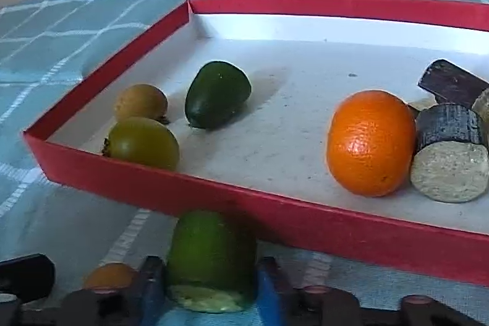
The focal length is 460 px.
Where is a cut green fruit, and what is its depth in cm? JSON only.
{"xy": [212, 255], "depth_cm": 15.7}
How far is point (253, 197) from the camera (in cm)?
16.7
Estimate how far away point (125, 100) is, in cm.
26.1
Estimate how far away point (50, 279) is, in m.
0.18
